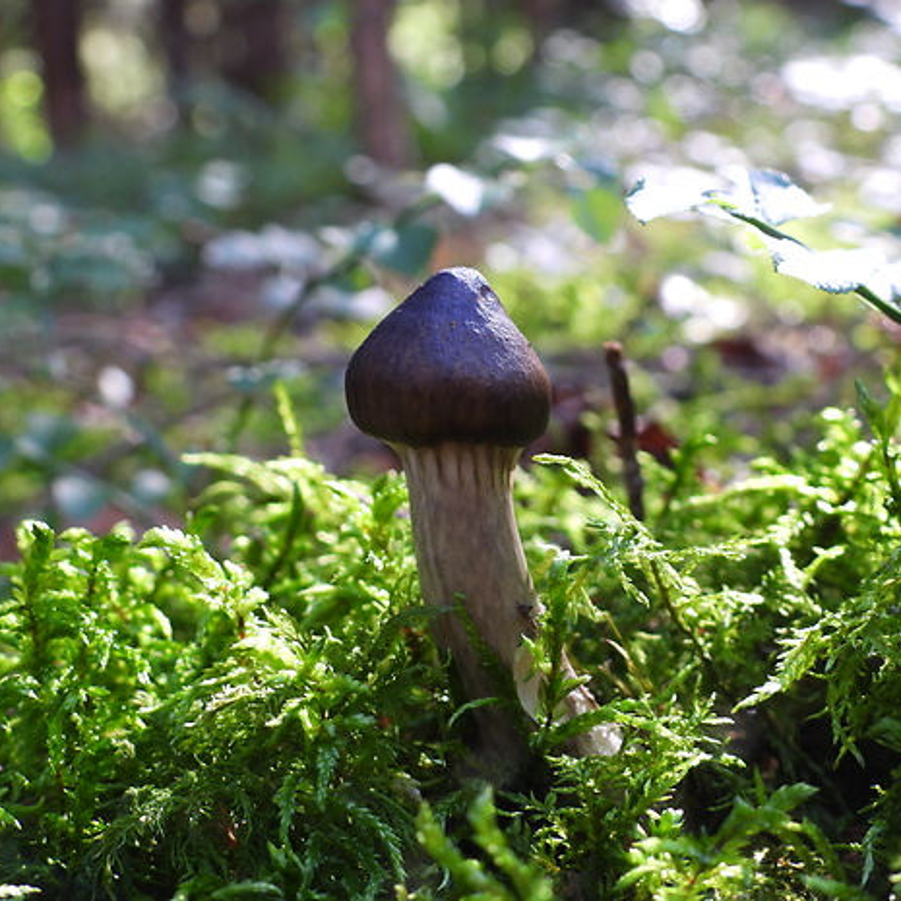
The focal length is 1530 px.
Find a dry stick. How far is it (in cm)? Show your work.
Location: (624, 427)
Edge pixels: (613, 341), (640, 520)
Size in pixels = √((640 - 613)² + (520 - 341)²) = 181 px
True size ≈ 3.2 cm
Depth = focal length · true size / size in pixels = 1530 · 3.2 / 181 = 27.0 cm
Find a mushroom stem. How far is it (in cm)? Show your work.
Location: (485, 593)
Edge pixels: (438, 446), (524, 760)
Size in pixels = √((524 - 438)² + (760 - 446)²) = 326 px
True size ≈ 4.7 cm
Depth = focal length · true size / size in pixels = 1530 · 4.7 / 326 = 22.1 cm
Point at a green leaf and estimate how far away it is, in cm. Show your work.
Location: (824, 264)
Edge pixels: (772, 256), (874, 274)
Size in pixels = √((874 - 772)² + (274 - 256)²) = 104 px
True size ≈ 1.5 cm
Depth = focal length · true size / size in pixels = 1530 · 1.5 / 104 = 22.1 cm
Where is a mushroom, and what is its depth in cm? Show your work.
Location: (467, 495)
Edge pixels: (429, 281), (522, 766)
Size in pixels = √((522 - 429)² + (766 - 281)²) = 494 px
True size ≈ 7.0 cm
Depth = focal length · true size / size in pixels = 1530 · 7.0 / 494 = 21.7 cm
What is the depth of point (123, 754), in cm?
22.6
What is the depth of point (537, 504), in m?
0.302
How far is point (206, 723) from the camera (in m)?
0.221
